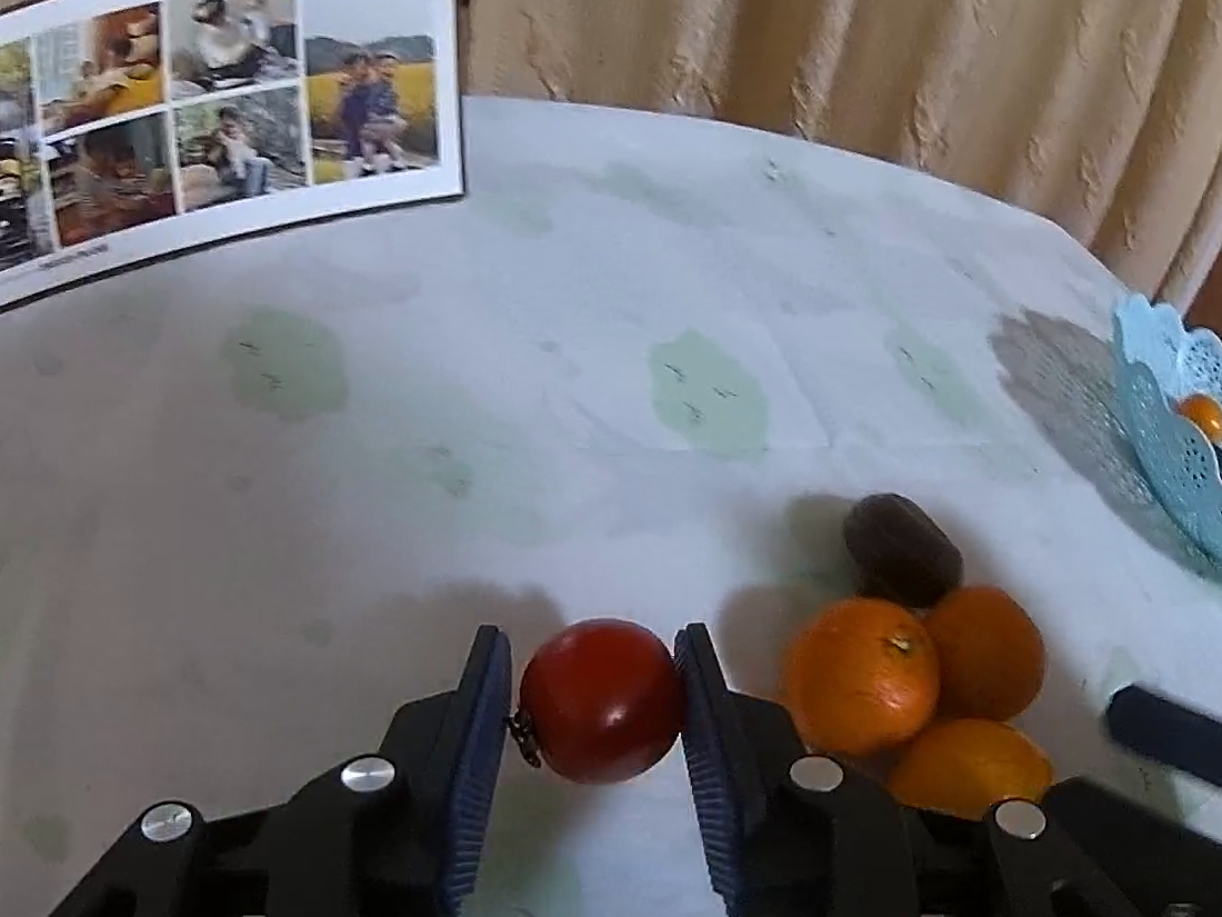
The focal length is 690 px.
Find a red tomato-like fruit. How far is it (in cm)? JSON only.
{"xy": [601, 701], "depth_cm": 10.5}
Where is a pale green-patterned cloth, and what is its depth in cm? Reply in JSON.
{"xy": [71, 561], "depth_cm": 15.2}
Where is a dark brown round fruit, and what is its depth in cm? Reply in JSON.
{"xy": [904, 557], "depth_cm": 17.1}
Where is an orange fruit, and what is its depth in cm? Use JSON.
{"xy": [861, 677], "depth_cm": 13.7}
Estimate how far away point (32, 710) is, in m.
0.120
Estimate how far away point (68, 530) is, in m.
0.158
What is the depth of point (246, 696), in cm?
14.0
